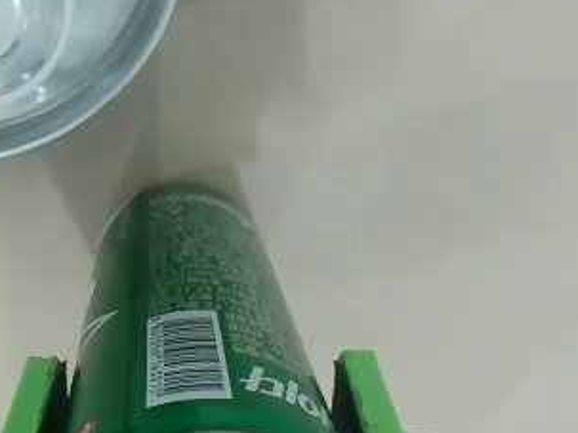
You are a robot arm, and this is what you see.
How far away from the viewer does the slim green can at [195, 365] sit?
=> Roughly 11.0 cm from the viewpoint.
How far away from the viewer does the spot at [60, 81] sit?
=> Roughly 6.9 cm from the viewpoint.
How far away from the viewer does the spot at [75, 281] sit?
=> Roughly 21.8 cm from the viewpoint.
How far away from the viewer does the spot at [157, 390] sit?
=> Roughly 10.4 cm from the viewpoint.
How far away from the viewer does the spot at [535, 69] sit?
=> Roughly 22.4 cm from the viewpoint.
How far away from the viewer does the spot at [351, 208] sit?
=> Roughly 22.8 cm from the viewpoint.
